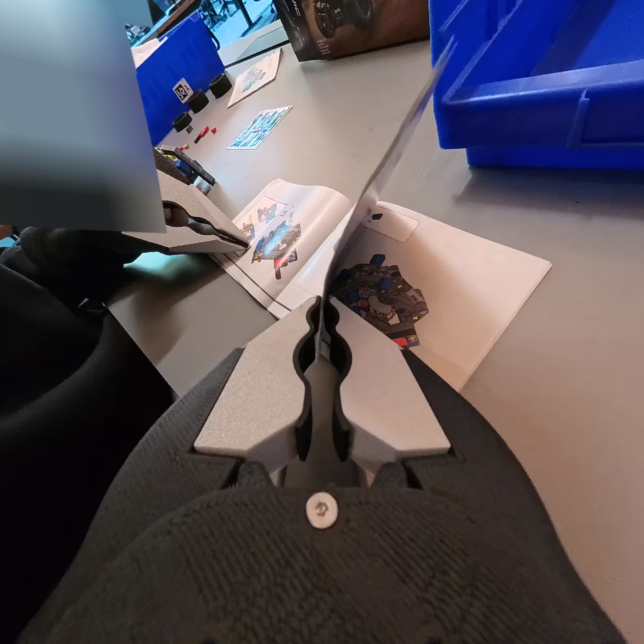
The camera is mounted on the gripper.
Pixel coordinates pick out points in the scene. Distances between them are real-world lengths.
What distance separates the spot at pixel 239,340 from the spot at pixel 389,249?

12.3 centimetres

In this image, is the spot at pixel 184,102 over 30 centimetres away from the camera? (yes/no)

yes

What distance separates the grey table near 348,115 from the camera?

29.0 centimetres

